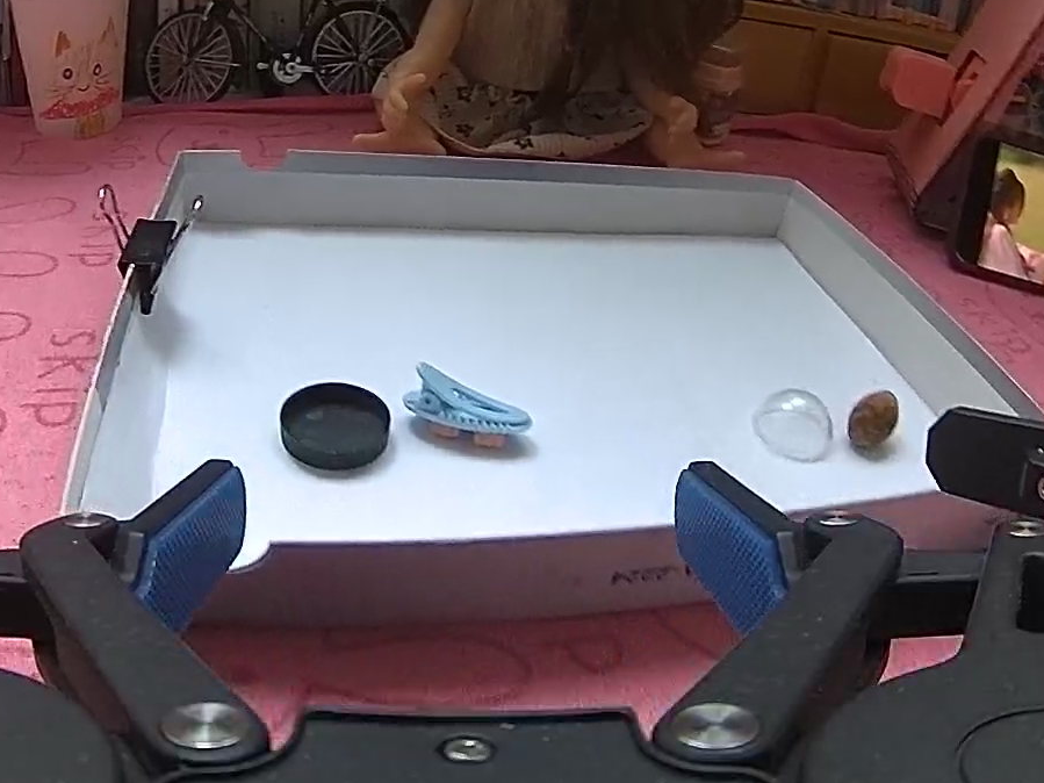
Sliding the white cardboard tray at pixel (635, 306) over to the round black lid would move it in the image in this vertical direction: down.
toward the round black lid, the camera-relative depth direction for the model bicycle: closer
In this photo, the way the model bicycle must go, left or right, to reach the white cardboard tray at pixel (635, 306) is right.
